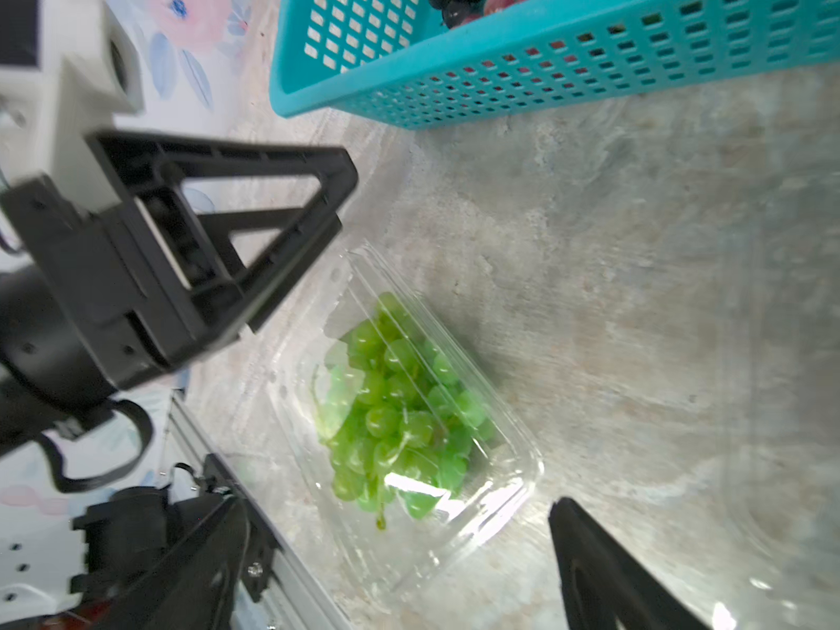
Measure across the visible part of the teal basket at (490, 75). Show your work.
Real size ≈ 29.7 cm
Edges: (273, 64), (806, 64)
Size in the image = 806 − 273 = 533 px
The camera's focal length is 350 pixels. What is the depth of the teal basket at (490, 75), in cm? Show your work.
Depth = focal length × real size / size in the image = 350 × 29.7 / 533 = 19.5 cm
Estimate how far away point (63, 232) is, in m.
0.116
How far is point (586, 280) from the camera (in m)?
0.207
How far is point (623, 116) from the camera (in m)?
0.201
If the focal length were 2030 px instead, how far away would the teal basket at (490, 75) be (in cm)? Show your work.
Depth = focal length × real size / size in the image = 2030 × 29.7 / 533 = 113.1 cm
